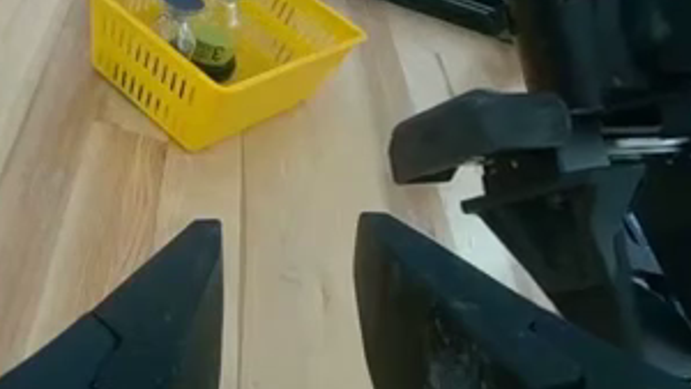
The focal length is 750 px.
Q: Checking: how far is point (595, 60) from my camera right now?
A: 10in.
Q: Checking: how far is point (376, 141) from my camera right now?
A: 20in.
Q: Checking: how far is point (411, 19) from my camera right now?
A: 27in.
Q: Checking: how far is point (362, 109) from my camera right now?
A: 21in.
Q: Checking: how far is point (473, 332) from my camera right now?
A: 3in.
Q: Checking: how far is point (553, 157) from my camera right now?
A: 10in.
